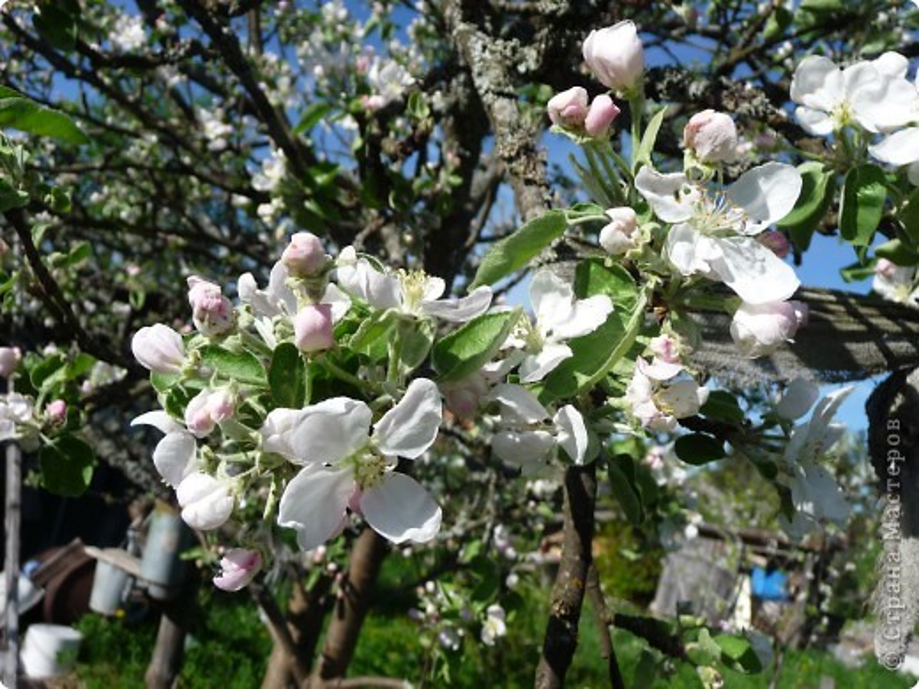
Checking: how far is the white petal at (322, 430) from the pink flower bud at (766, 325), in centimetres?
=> 11.6
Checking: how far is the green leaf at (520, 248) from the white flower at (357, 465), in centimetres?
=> 6.9
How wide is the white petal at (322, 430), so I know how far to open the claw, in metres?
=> 0.014
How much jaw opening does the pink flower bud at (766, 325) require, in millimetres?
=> 13
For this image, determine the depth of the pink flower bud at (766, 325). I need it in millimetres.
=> 332
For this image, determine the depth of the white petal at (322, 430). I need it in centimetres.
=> 30.0
